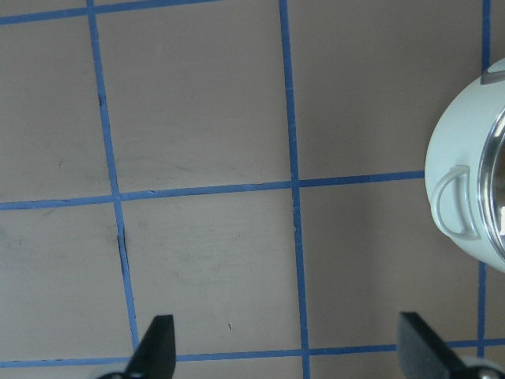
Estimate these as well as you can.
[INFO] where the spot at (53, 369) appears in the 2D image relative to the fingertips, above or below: below
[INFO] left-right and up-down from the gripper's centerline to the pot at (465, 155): right by 0.191 m, then up by 0.070 m
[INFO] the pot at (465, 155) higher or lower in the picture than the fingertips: higher
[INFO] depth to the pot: 0.352 m
